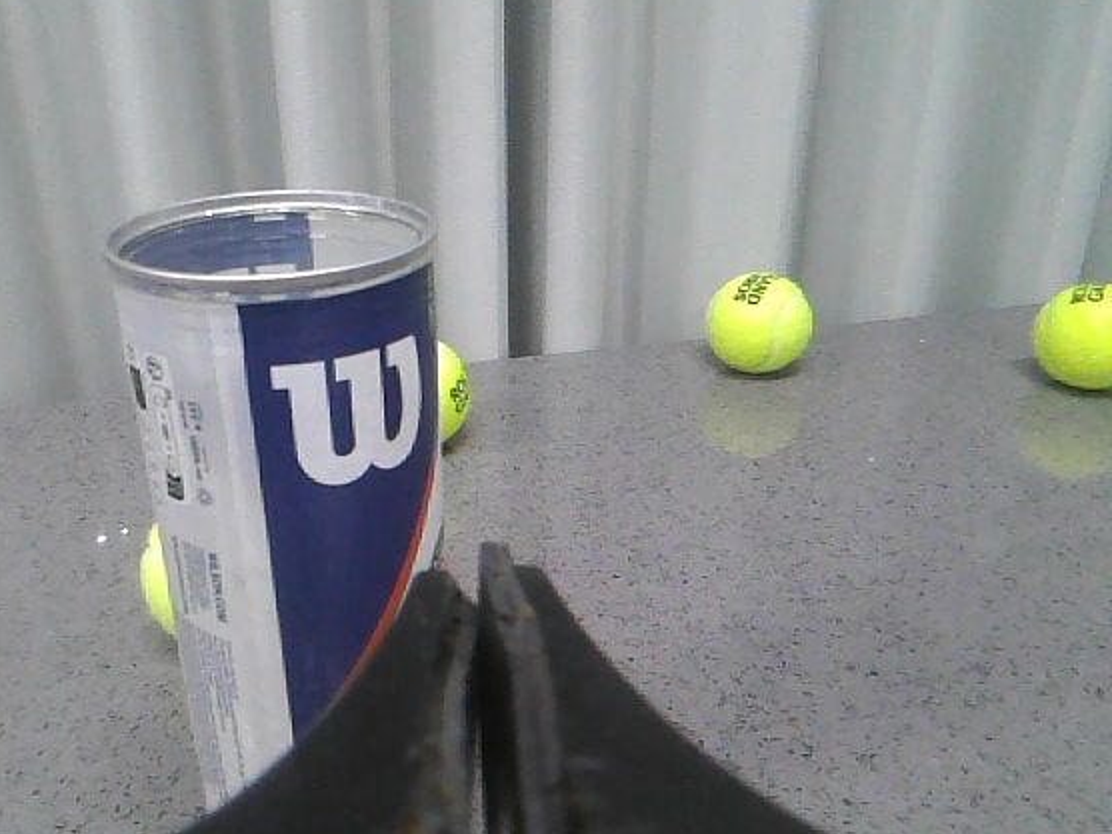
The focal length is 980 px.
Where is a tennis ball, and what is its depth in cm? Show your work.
Location: (759, 315)
Endpoints: (709, 323), (813, 323)
Size in pixels = 813 - 709 = 104 px
True size ≈ 6.4 cm
Depth = focal length × true size / size in pixels = 980 × 6.4 / 104 = 60.3 cm
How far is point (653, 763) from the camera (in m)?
0.075
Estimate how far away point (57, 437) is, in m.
0.601
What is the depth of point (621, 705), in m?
0.085
